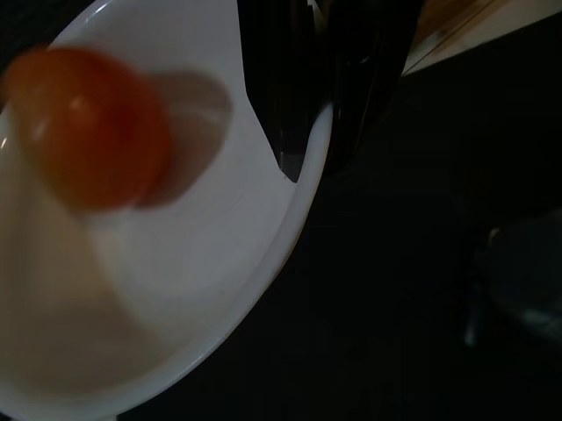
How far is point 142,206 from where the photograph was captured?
0.473 ft

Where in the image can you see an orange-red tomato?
(92, 128)

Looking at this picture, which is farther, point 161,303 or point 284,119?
point 161,303

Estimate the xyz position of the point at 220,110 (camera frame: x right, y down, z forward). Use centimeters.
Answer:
(-2.3, -4.2, 13.6)

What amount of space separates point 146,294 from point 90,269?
2.7 centimetres

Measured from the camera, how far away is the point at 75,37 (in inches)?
6.31

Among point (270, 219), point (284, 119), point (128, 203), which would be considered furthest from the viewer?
point (128, 203)

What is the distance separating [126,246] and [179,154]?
4.3 cm

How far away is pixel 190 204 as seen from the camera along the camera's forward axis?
0.136 m

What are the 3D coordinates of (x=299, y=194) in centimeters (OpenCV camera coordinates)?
(0.4, -0.5, 7.7)

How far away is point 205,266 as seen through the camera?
0.123m

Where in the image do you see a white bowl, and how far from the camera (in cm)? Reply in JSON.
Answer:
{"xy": [176, 288], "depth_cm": 12.9}

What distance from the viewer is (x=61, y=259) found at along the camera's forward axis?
0.145 m

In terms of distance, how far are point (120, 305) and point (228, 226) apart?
0.184 feet

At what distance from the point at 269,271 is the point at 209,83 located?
0.305 feet

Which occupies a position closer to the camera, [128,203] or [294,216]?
[294,216]

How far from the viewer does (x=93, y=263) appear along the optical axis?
0.144m

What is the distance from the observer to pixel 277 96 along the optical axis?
0.070 m

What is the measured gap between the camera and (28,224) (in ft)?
0.505
